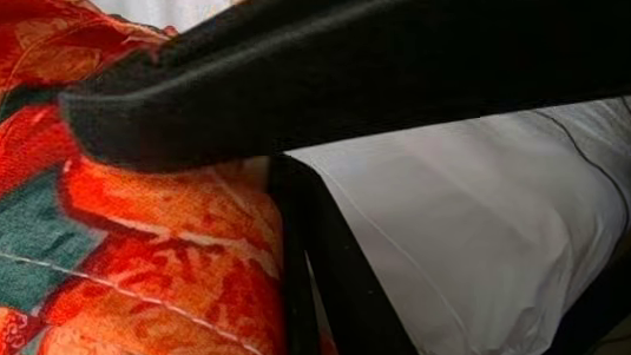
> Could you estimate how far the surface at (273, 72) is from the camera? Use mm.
About 84 mm.
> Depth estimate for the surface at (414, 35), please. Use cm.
About 8.4 cm.
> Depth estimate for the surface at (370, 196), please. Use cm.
About 109.1 cm.
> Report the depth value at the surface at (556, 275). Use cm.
About 110.1 cm.
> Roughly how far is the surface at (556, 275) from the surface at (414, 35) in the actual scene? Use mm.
About 1073 mm.
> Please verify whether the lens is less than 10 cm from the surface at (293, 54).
Yes.
